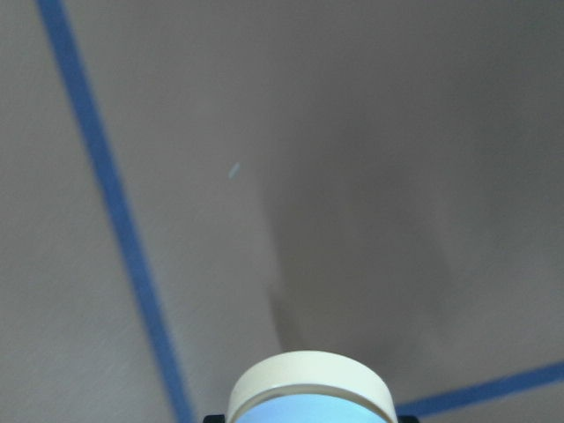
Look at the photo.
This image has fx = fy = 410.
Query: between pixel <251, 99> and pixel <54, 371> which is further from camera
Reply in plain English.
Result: The more distant is pixel <54, 371>.
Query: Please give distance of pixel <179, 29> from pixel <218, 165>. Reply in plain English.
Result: Straight line: 5.6 cm.
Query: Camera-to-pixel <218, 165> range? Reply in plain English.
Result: 17.4 cm or so.
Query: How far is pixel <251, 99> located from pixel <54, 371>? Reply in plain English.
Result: My estimate is 16.1 cm.
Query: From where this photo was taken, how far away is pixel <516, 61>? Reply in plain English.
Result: It's about 16.5 cm away.
